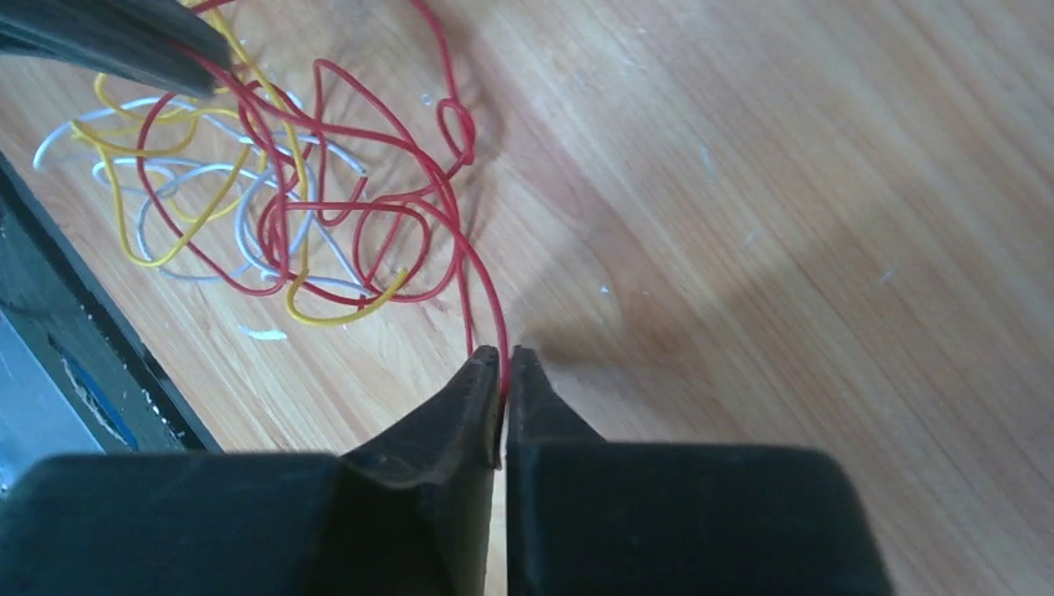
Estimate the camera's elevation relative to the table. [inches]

4.6 inches

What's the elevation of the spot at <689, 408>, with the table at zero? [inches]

0.0 inches

